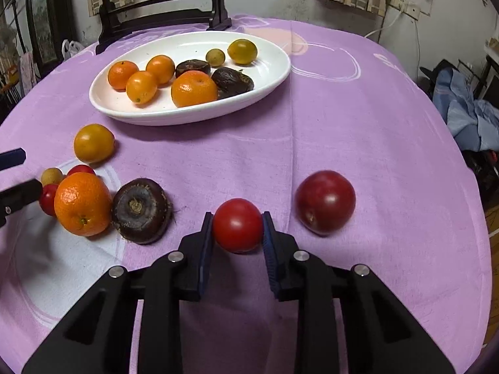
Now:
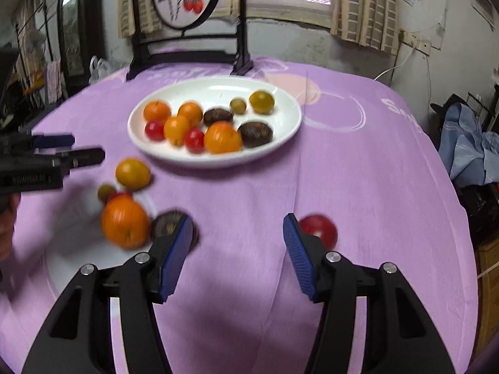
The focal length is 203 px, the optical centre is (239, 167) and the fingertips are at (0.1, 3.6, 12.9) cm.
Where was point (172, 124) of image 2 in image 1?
[136, 80]
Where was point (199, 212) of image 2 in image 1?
[172, 180]
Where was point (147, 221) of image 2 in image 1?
[108, 199]
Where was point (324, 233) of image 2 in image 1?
[340, 195]
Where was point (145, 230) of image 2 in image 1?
[107, 211]
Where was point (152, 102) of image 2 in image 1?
[117, 63]
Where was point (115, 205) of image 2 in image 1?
[67, 183]
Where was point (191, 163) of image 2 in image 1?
[160, 119]
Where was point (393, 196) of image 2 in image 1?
[404, 151]
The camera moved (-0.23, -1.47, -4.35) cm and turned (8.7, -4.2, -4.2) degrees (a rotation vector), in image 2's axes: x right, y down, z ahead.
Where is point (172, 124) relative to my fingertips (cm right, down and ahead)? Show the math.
Match in image 1: (136, 80)
Lens distortion: too large to triangulate
Depth by eye: about 24.2 cm
Right of the camera: about -8.3 cm
Down from the camera: about -5.4 cm
From the fingertips = (right, down, depth) - fingertips = (-8.3, -5.4, 24.2) - (0.1, 3.6, 12.9) = (-8.4, -9.0, 11.3) cm
Would the fingertips close on that exact spot? no
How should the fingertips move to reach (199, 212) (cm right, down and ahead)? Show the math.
Match in image 1: (172, 180)
Lens distortion: small
Corrected for the turn = (172, 180) rotated by (-8.7, 4.2, 4.2) degrees = (185, 206)
Shift in x = 185 - 199 = -14 px
Pixels from centre = 185 - 239 = -54 px
Depth = (focal length * move right - pixels from centre * move ahead) / shift = (203 * (-0.23) - (-54) * (-4.35)) / (-14) = (-46.69 - 234.9) / (-14) = -281.59 / (-14) = 20.1 cm
Right of the camera = (x - centre x) * depth / focal length = (199 - 239) * 20.1 / 203 = -4.0 cm
Down from the camera = (y - centre y) * depth / focal length = (212 - 167) * 20.1 / 203 = 4.5 cm
From the fingertips = (right, down, depth) - fingertips = (-4.0, 4.5, 20.1) - (0.1, 3.6, 12.9) = (-4.1, 0.9, 7.2) cm
Would the fingertips close on that exact spot? no
